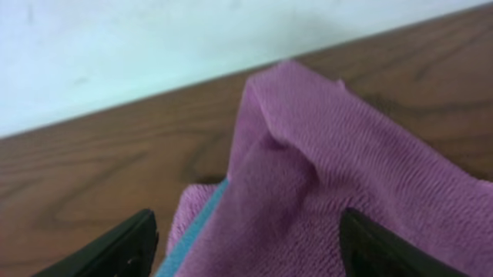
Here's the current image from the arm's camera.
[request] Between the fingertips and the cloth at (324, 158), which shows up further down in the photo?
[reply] The fingertips
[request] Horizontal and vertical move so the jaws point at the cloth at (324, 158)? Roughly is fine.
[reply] Right: 39 mm, up: 11 mm
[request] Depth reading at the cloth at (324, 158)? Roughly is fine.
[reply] 123 mm
